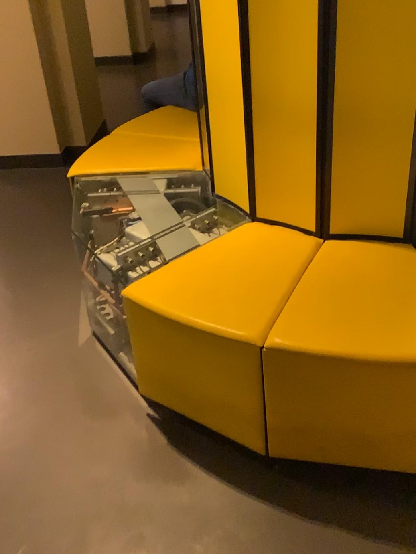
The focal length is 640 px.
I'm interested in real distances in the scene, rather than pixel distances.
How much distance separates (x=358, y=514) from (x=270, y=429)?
1.08 ft

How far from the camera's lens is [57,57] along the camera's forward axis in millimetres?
3903

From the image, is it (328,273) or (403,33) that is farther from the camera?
(328,273)

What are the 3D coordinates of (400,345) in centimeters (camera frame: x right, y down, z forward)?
(49, 18, 163)

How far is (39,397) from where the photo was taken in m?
2.32

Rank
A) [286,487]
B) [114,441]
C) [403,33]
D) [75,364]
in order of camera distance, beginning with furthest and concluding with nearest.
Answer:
[75,364] → [114,441] → [286,487] → [403,33]

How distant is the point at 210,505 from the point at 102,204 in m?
1.31

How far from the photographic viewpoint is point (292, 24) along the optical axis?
1.83 metres

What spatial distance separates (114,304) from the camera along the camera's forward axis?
228cm

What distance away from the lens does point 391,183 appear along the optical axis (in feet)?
6.56

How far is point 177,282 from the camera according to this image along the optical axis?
6.39 ft

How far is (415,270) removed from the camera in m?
1.91

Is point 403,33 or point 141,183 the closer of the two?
point 403,33

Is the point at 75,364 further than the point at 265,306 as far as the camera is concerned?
Yes

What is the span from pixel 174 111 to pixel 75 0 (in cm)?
107

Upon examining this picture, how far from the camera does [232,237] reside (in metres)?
2.15

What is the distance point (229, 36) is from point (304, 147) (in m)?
0.46

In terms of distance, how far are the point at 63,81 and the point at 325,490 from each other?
3.07 meters

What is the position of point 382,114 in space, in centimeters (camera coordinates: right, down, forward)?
(53, -49, 188)

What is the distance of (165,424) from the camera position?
2.15 m

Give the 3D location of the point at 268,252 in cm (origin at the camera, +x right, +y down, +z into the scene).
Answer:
(19, -8, 205)

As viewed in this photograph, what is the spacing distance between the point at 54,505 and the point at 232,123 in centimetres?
134

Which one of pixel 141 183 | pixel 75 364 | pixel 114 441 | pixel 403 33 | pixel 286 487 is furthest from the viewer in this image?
pixel 141 183
